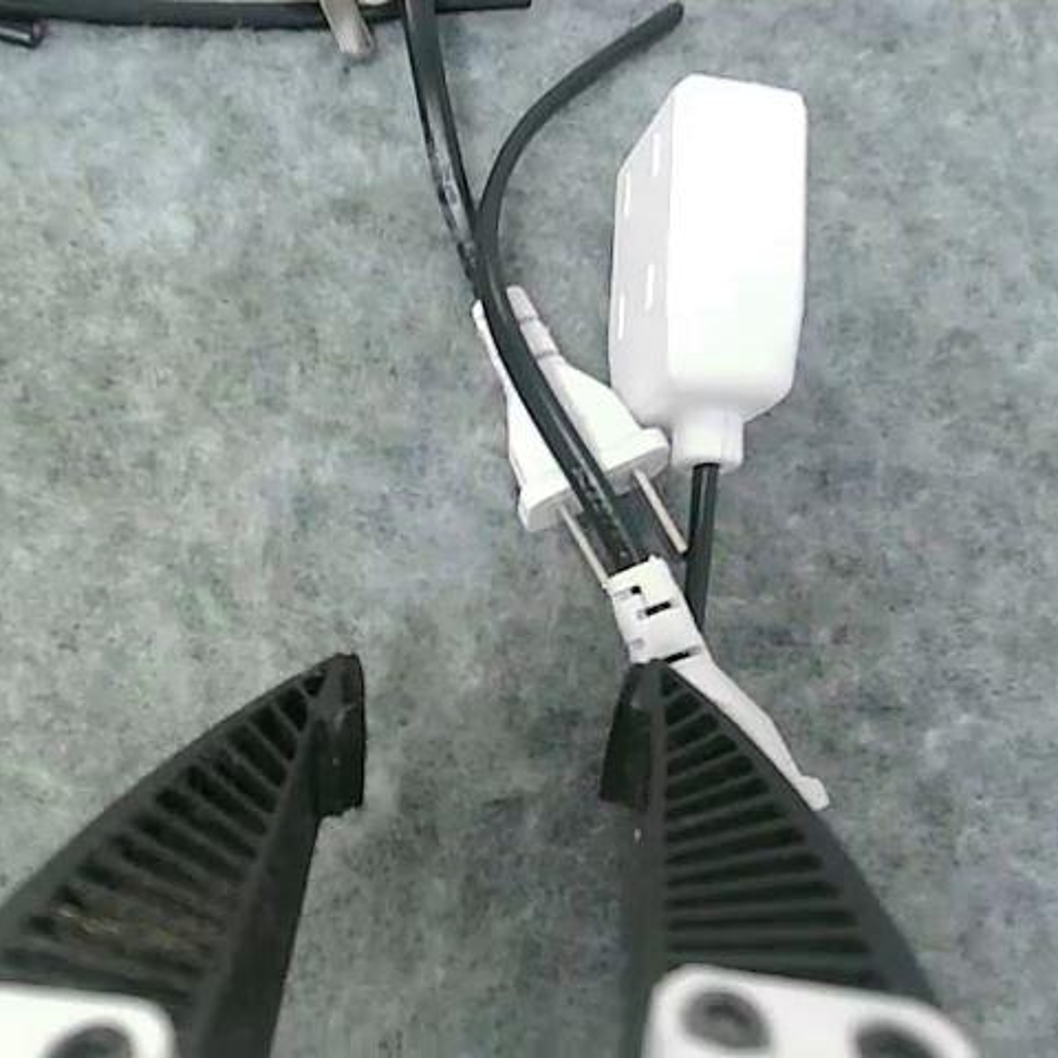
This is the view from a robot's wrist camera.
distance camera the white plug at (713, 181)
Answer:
Estimated at 13.5 cm.
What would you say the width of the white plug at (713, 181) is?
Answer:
It measures about 2.9 cm.
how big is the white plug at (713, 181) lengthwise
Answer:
I'd say 5.4 cm.
